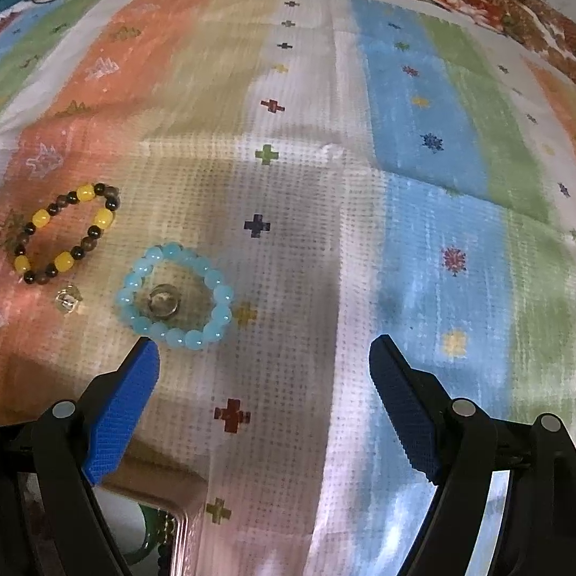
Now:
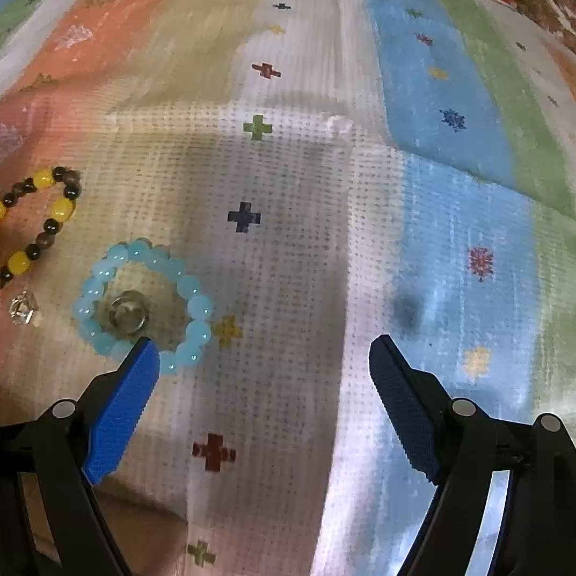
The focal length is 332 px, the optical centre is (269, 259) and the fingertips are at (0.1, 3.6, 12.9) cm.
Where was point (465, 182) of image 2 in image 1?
[439, 194]
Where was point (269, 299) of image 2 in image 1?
[277, 289]
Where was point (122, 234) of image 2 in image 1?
[158, 239]
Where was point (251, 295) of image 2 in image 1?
[263, 285]
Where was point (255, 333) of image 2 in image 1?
[267, 315]
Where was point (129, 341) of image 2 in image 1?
[163, 324]
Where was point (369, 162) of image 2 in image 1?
[357, 181]
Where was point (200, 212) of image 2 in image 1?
[222, 222]
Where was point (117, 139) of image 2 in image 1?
[150, 162]
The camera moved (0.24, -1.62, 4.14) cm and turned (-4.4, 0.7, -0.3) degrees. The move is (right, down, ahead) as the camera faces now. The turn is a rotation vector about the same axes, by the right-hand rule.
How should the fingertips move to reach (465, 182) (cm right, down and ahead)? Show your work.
In image 1: (439, 194)
Lens distortion: too large to triangulate
Depth ≈ 17.8 cm
Right of the camera ≈ 12.3 cm
Down from the camera ≈ -4.9 cm
From the fingertips = (right, down, depth) - fingertips = (12.3, -4.9, 17.8) - (0.1, 3.6, 12.9) = (12.2, -8.5, 4.9) cm
If I closed now, would that point be between the fingertips? no
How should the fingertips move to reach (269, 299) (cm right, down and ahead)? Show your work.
In image 1: (277, 289)
Lens distortion: small
With the camera's turn undone = (277, 289) rotated by (4.4, -0.7, 0.3) degrees = (273, 263)
Shift in y = 263 - 299 = -36 px
Pixels from centre = 263 - 259 = 4 px
Depth = (focal length * move down - pixels from centre * move ahead) / shift = (332 * (-1.62) - 4 * 4.14) / (-36) = (-537.84 - 16.56) / (-36) = -554.4 / (-36) = 15.4 cm
Right of the camera = (x - centre x) * depth / focal length = (269 - 269) * 15.4 / 332 = 0.0 cm
Down from the camera = (y - centre y) * depth / focal length = (299 - 259) * 15.4 / 332 = 1.9 cm
From the fingertips = (right, down, depth) - fingertips = (0.0, 1.9, 15.4) - (0.1, 3.6, 12.9) = (-0.1, -1.7, 2.5) cm
If I closed now, would that point be between the fingertips? no
